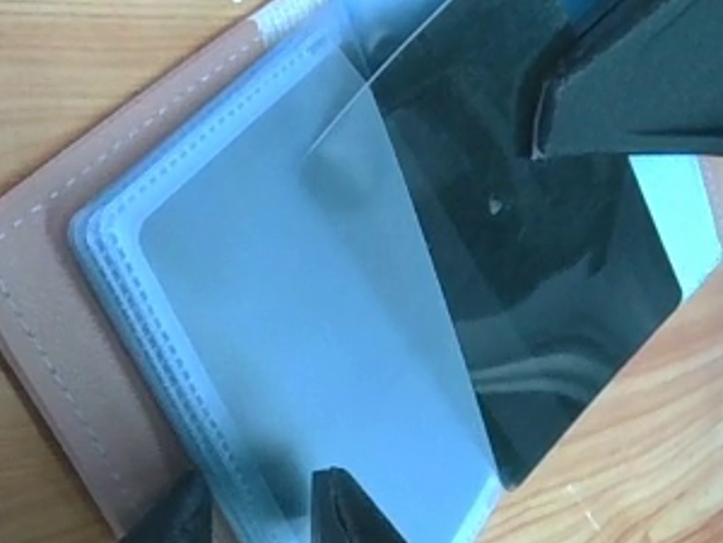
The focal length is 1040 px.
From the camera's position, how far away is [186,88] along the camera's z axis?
0.475 ft

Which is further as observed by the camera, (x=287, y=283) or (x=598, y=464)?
(x=598, y=464)

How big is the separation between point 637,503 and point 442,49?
0.143 meters

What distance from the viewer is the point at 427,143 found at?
17.4 centimetres

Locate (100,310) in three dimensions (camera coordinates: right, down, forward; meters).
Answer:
(-0.035, 0.005, 0.136)

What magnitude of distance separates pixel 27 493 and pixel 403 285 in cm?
7.1

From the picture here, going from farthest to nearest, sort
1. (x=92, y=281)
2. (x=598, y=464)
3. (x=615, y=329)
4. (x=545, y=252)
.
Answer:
(x=598, y=464) > (x=615, y=329) > (x=545, y=252) > (x=92, y=281)

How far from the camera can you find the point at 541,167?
19.5 centimetres

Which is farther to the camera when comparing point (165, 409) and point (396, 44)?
point (396, 44)

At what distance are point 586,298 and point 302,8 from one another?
8.9 centimetres

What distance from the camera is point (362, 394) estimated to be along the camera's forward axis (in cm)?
16.7

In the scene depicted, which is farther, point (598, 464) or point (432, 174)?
point (598, 464)

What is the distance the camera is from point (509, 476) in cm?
20.1

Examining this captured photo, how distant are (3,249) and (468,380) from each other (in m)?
0.091

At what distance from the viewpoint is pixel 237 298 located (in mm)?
148

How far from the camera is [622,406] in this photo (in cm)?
25.5

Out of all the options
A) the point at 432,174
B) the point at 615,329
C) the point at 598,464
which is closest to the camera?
the point at 432,174

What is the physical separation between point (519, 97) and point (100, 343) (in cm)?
8.7

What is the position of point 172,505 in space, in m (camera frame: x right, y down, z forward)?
(-0.023, 0.028, 0.122)

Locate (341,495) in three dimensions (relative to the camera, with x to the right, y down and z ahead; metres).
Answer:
(-0.003, 0.028, 0.128)

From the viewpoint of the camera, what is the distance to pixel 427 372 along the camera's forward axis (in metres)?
0.179

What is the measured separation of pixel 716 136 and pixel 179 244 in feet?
0.318

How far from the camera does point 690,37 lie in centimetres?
17.6
